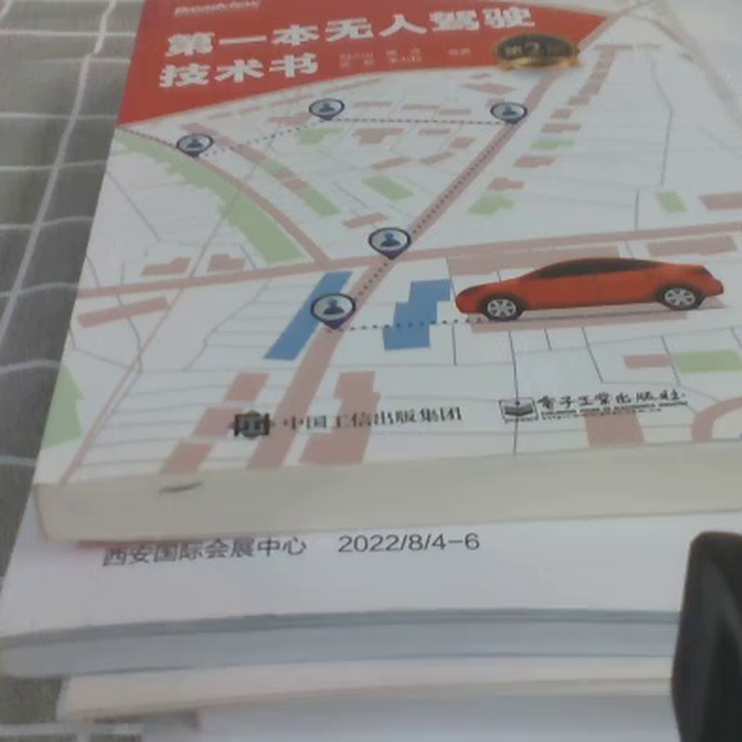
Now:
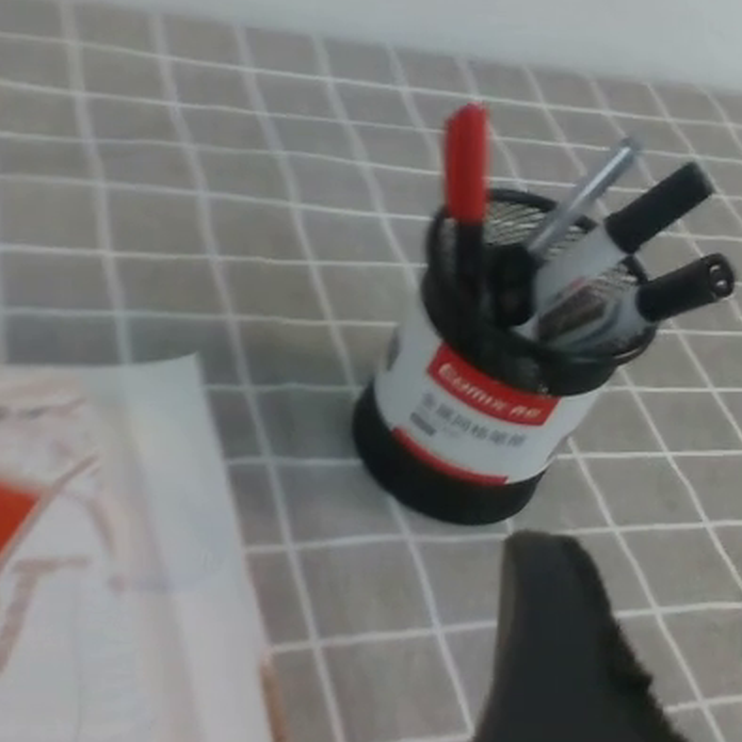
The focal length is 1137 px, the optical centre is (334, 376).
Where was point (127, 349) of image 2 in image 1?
hidden
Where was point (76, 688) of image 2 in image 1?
[662, 102]
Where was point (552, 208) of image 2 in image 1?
out of view
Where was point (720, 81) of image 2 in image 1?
out of view
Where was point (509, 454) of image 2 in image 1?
out of view
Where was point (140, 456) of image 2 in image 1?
[688, 28]
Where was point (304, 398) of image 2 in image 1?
out of view
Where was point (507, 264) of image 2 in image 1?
out of view
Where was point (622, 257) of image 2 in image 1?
out of view
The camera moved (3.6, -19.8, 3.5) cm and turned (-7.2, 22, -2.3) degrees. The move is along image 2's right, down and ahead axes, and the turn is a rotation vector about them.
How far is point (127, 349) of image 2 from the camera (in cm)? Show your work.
Match in image 1: hidden, so can't triangulate
Depth ≈ 46.9 cm
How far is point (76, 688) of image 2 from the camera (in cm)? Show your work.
Match in image 1: (662, 102)
Lens distortion: small
Without the rotation = (662, 102) rotated by (7.2, -22, 2.3) degrees = (233, -38)
Disparity in y = -38 - 688 = -726 px
Pixels from centre = -38 - 376 = -414 px
Depth = (focal length · move down - pixels from centre · move ahead) / disparity = (1137 · (-19.8) - (-414) · 3.5) / (-726) = (-22512.6 - (-1449)) / (-726) = -21063.6 / (-726) = 29.0 cm
